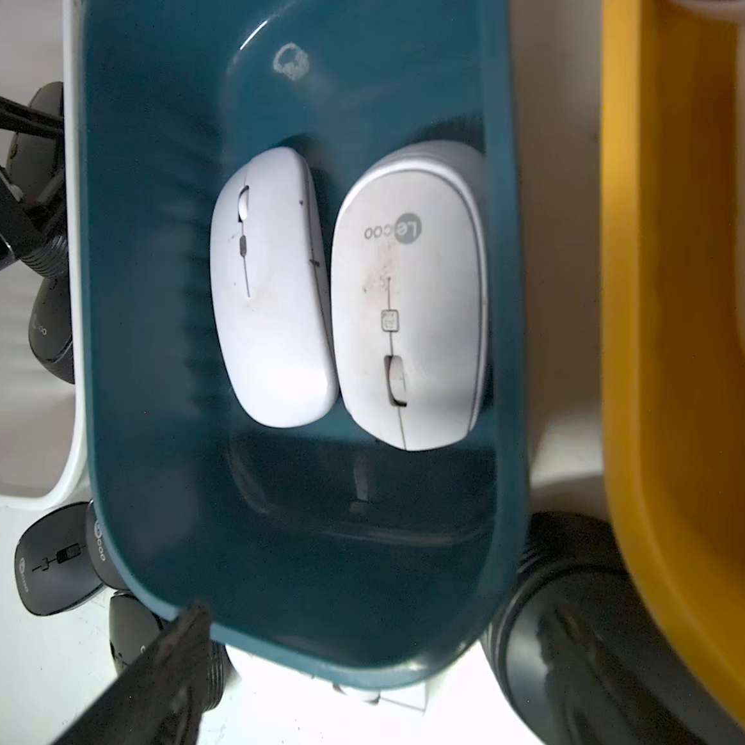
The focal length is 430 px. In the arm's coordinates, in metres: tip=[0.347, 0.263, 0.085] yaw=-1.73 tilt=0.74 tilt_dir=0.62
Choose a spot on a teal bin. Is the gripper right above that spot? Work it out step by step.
Teal bin: at (164, 334)
Where the gripper would land: (471, 549)
Error right in the picture ≈ -0.128 m
Error up in the picture ≈ 0.072 m
Picture right, in the arm's axes = (cos(yaw), sin(yaw)) = (cos(-1.73), sin(-1.73)) = (-0.159, -0.987)
Picture up, in the arm's axes = (-sin(yaw), cos(yaw)) = (0.987, -0.159)
Move = error right · picture right + error up · picture up = -0.128 · (-0.159, -0.987) + 0.072 · (0.987, -0.159) = (0.091, 0.115) m
New position = tip + move = (0.347, 0.263) + (0.091, 0.115) = (0.438, 0.378) m
Length of the move = √(0.091² + 0.115²) = 0.147 m
Lined up (within 0.02 m)? 0.147 ≥ 0.02, so no
